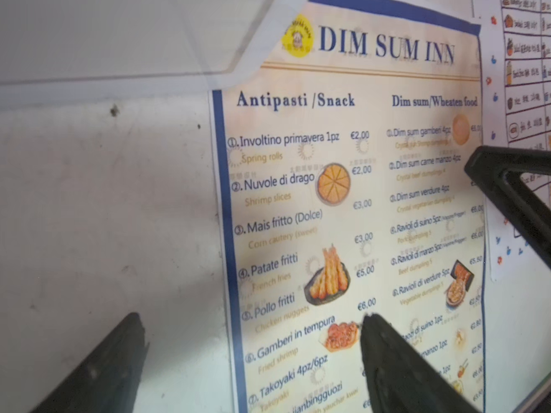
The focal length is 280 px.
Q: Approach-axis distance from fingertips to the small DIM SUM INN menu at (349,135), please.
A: 7.5 centimeters
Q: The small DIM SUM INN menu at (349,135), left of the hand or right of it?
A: right
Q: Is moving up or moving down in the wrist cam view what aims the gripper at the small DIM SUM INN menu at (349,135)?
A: up
